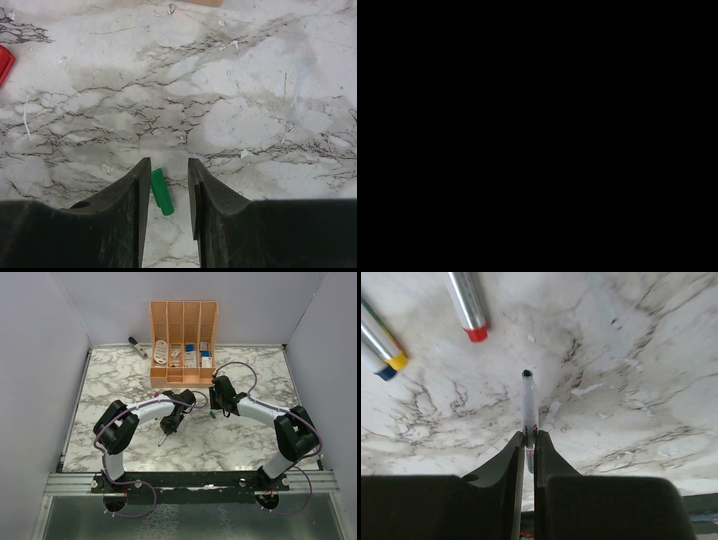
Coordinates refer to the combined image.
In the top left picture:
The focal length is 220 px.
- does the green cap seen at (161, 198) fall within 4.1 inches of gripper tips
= yes
